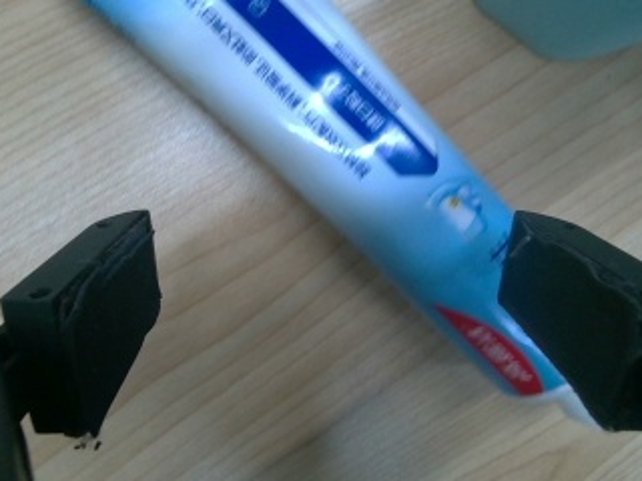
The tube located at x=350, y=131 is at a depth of 0.110 meters.
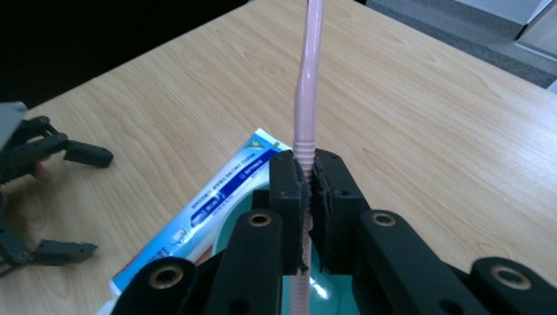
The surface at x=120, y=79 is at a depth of 0.384 meters.
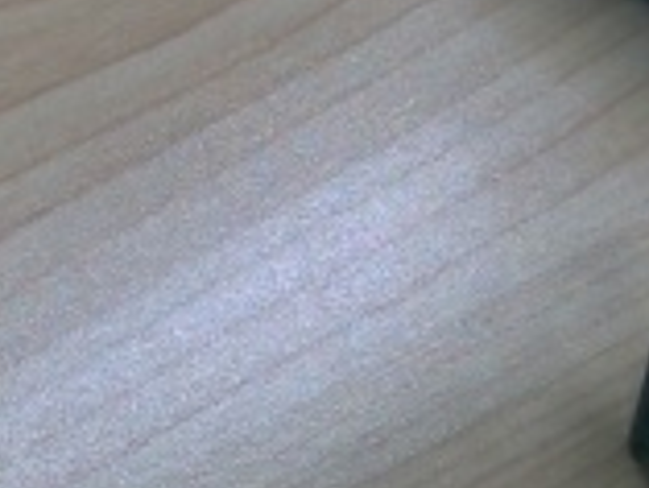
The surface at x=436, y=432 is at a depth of 0.102 meters.
